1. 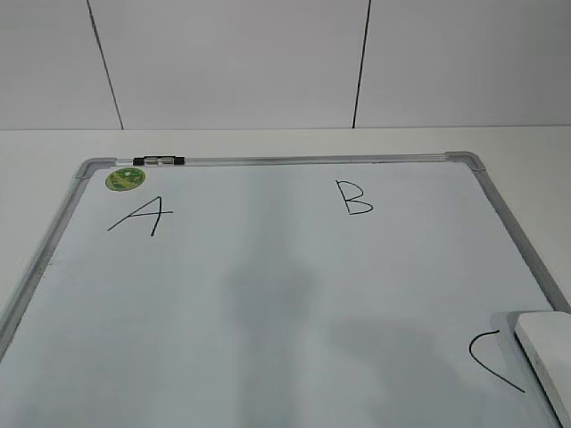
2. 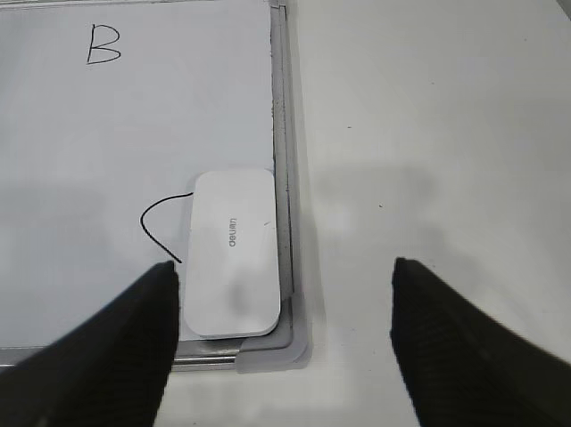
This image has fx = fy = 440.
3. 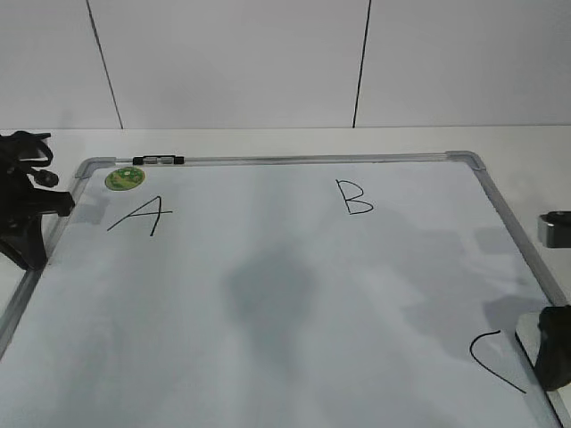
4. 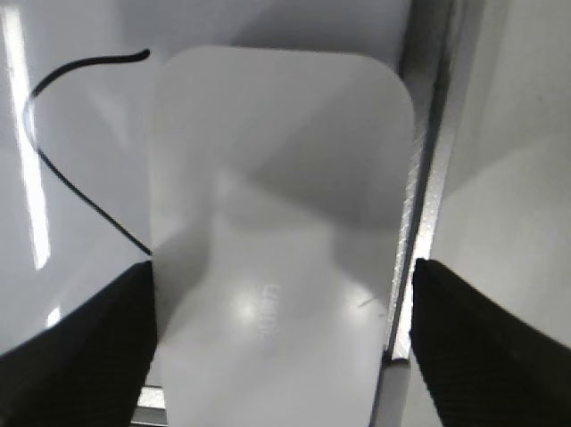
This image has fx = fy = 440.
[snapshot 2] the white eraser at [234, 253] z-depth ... 29 cm
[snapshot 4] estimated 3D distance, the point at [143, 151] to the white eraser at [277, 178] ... 5 cm
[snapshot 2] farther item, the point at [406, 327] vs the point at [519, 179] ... the point at [519, 179]
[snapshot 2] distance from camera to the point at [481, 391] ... 8 cm
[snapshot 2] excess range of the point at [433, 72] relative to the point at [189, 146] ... 6 cm
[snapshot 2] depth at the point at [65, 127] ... 41 cm
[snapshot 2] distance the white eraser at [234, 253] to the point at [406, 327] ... 20 cm
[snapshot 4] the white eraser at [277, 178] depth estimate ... 10 cm
